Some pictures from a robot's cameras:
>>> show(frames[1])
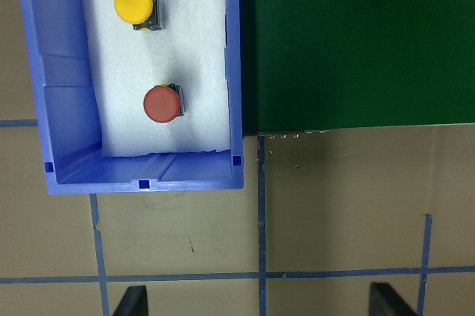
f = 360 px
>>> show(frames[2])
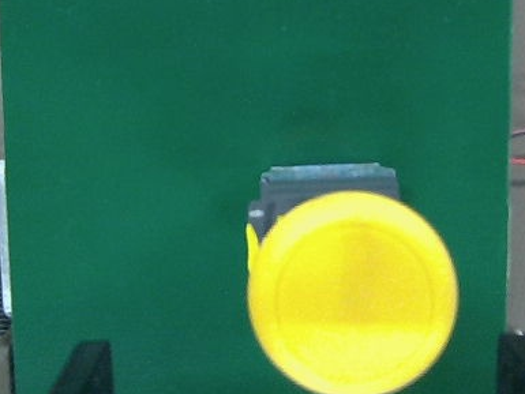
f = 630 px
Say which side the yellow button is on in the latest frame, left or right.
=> right
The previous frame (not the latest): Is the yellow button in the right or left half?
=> left
